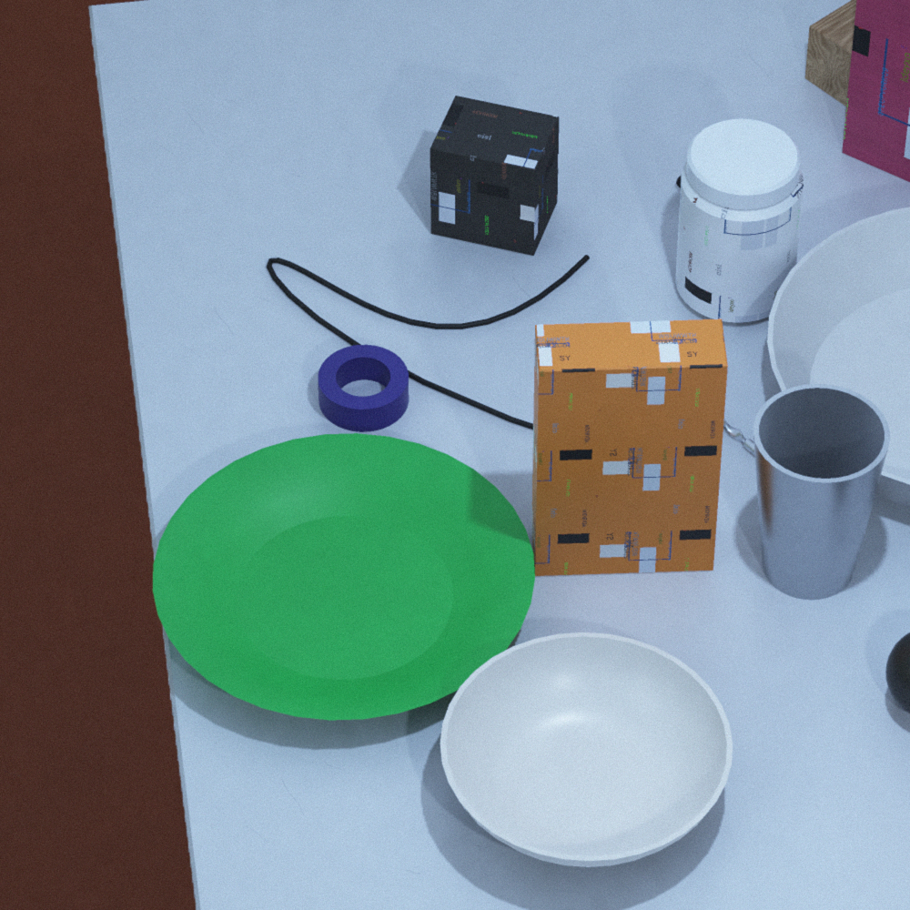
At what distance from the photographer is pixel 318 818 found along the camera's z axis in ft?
6.42

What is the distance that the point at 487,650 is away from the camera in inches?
79.11

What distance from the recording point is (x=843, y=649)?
6.679ft

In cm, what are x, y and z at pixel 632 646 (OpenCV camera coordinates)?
(9.6, 10.3, 199.0)

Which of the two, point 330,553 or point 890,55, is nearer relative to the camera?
point 330,553

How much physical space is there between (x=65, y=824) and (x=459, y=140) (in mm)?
824

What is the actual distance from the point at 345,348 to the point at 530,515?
159 mm

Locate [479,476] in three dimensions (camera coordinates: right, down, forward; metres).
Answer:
(0.014, 0.012, 2.092)

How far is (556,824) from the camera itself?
6.394ft

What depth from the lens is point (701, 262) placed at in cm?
217.9

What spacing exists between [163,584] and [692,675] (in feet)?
0.98

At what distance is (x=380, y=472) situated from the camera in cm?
210.8

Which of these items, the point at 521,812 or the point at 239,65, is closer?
the point at 521,812

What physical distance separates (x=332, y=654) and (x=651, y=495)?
19.5cm

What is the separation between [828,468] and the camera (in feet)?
6.75

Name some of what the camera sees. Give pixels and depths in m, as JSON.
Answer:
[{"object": "jar", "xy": [738, 219], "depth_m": 2.143}]

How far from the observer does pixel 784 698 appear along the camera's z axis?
2.01 m

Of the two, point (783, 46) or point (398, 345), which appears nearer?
point (398, 345)
